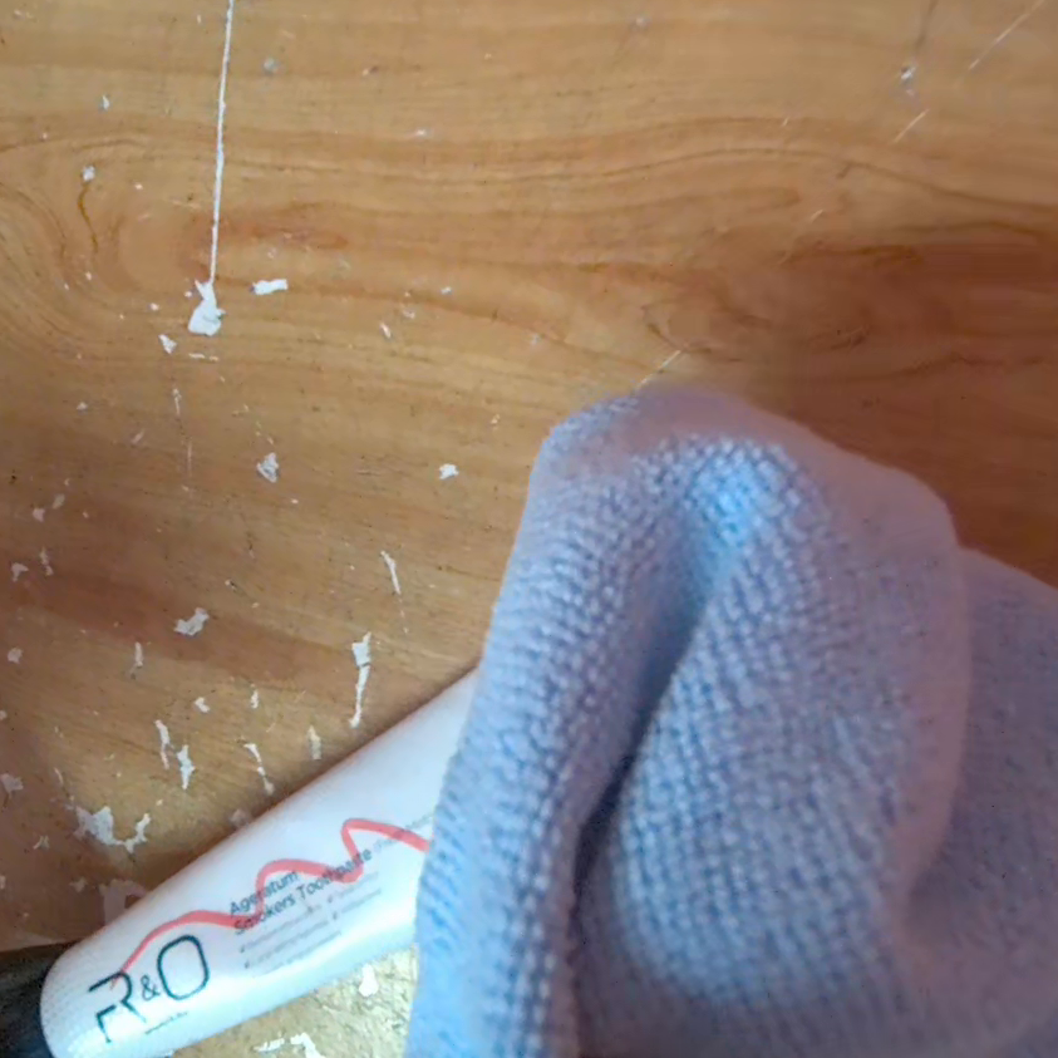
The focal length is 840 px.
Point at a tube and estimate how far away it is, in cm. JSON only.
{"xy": [298, 900], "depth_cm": 18.1}
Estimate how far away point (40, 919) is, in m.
0.241
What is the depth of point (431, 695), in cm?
20.0
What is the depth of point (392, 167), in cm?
20.5
